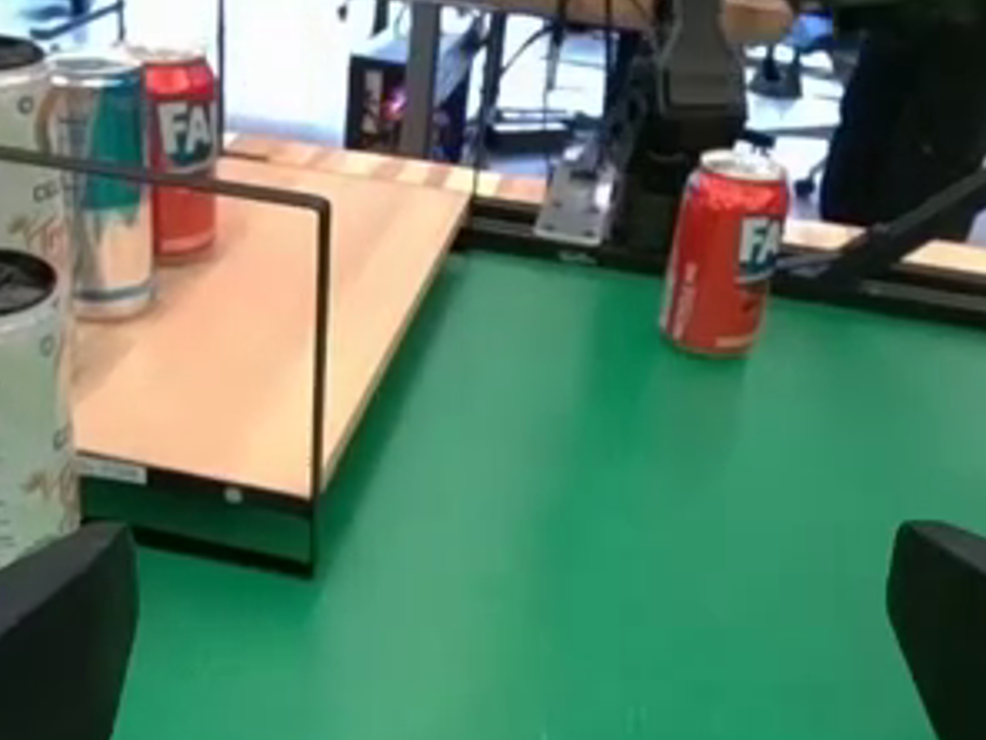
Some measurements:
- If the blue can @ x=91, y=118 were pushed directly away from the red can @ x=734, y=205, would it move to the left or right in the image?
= left
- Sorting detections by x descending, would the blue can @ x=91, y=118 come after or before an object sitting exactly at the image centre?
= after
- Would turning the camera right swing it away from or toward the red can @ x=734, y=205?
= toward
